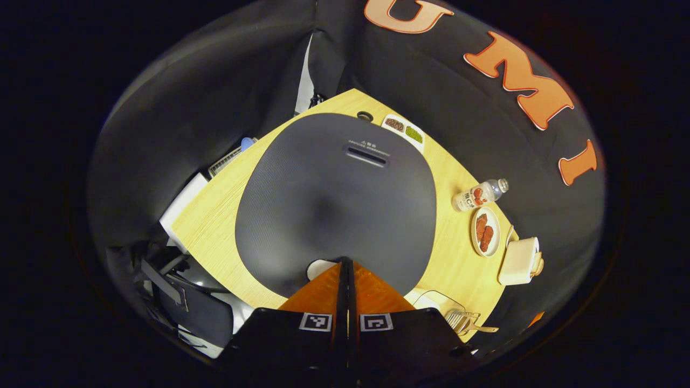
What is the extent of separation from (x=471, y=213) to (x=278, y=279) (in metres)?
0.61

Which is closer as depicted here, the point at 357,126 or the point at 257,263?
the point at 257,263

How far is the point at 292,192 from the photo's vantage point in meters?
0.16

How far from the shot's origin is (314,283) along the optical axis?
10.9 cm

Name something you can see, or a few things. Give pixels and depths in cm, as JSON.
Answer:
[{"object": "table", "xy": [215, 215], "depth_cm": 30.9}, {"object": "rice cooker", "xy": [335, 199], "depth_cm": 17.2}]

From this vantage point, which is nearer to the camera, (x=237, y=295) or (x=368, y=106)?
(x=237, y=295)

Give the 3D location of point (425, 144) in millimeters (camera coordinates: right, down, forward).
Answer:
(291, -211, 551)

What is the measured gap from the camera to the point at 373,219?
0.576ft

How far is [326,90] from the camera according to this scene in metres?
0.85

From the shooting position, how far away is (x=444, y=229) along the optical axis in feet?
1.39

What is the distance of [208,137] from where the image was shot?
58.1 cm

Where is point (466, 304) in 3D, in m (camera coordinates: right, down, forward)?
(0.417, 0.427, 0.362)

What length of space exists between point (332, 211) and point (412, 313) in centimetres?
12.5

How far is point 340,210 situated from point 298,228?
46 mm

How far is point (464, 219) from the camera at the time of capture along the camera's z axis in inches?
18.21

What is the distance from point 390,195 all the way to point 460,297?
1.638ft

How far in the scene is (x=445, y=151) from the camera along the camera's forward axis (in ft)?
1.89

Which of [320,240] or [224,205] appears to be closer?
[320,240]
